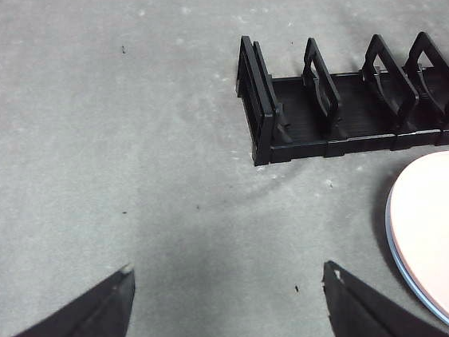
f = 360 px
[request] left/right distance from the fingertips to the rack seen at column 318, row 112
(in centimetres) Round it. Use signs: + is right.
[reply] 10
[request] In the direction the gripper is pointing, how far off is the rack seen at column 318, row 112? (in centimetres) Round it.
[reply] 33
